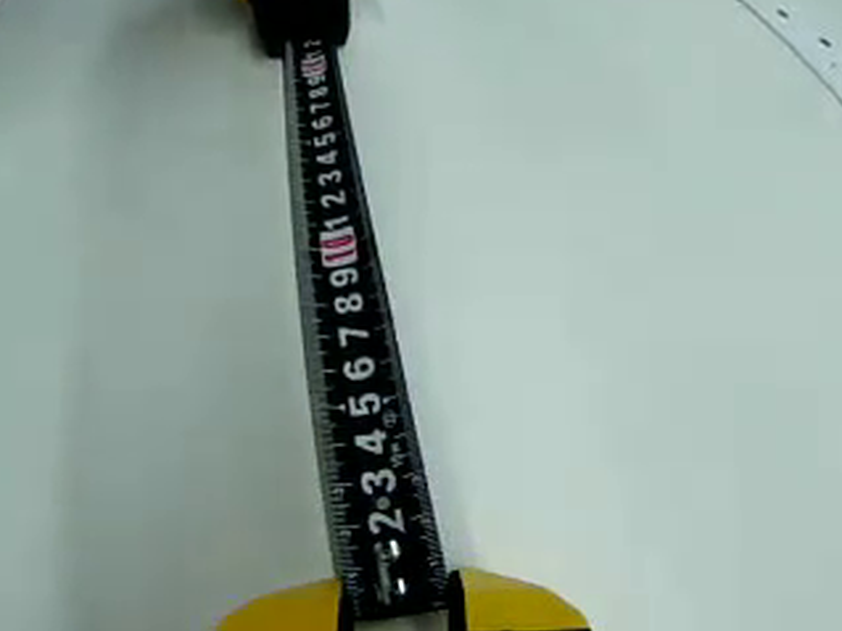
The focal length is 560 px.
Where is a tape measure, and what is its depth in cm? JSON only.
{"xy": [381, 521], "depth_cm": 12.0}
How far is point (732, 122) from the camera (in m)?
0.207
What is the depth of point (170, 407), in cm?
15.3
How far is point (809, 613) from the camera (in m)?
0.111
